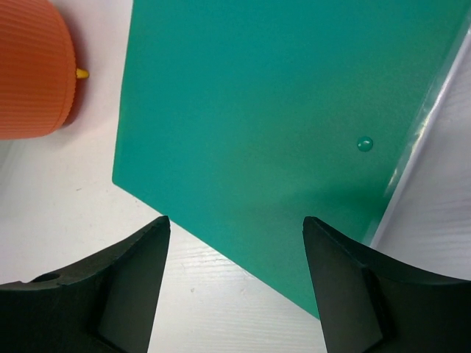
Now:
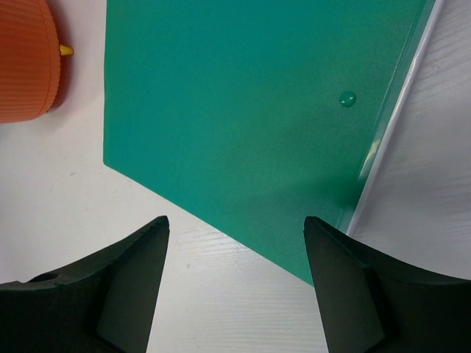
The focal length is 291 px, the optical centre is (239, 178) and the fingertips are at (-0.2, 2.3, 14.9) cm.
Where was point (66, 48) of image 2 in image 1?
[82, 71]
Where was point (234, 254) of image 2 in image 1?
[240, 282]
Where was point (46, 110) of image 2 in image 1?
[58, 128]
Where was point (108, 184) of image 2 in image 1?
[115, 203]
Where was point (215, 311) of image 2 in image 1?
[217, 338]
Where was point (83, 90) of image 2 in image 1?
[96, 111]
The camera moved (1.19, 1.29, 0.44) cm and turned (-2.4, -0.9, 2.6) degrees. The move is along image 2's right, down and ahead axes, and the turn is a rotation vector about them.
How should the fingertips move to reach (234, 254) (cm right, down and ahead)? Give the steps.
Match in image 1: (240, 282)
Lens distortion: small
Corrected for the turn = (240, 282) rotated by (2.4, 0.9, -2.6) degrees = (249, 268)
Parallax in x = 249 - 234 = 15 px
Pixels from centre = 249 - 239 = 10 px
Depth = (focal length * move right - pixels from centre * move ahead) / parallax = (291 * 1.19 - 10 * 0.44) / 15 = (346.29 - 4.4) / 15 = 341.89 / 15 = 22.8 cm
Right of the camera = (x - centre x) * depth / focal length = (234 - 239) * 22.8 / 291 = -0.4 cm
Down from the camera = (y - centre y) * depth / focal length = (254 - 178) * 22.8 / 291 = 6.0 cm
From the fingertips = (right, down, depth) - fingertips = (-0.4, 6.0, 22.8) - (-0.2, 2.3, 14.9) = (-0.2, 3.7, 7.9) cm
Between the fingers? no
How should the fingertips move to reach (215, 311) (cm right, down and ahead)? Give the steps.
Match in image 1: (217, 338)
Lens distortion: small
Corrected for the turn = (217, 338) rotated by (2.4, 0.9, -2.6) degrees = (229, 323)
Parallax in x = 229 - 215 = 14 px
Pixels from centre = 229 - 239 = -10 px
Depth = (focal length * move right - pixels from centre * move ahead) / parallax = (291 * 1.19 - (-10) * 0.44) / 14 = (346.29 - (-4.4)) / 14 = 350.69 / 14 = 25.0 cm
Right of the camera = (x - centre x) * depth / focal length = (215 - 239) * 25.0 / 291 = -2.1 cm
Down from the camera = (y - centre y) * depth / focal length = (311 - 178) * 25.0 / 291 = 11.4 cm
From the fingertips = (right, down, depth) - fingertips = (-2.1, 11.4, 25.0) - (-0.2, 2.3, 14.9) = (-1.9, 9.1, 10.1) cm
Between the fingers? no
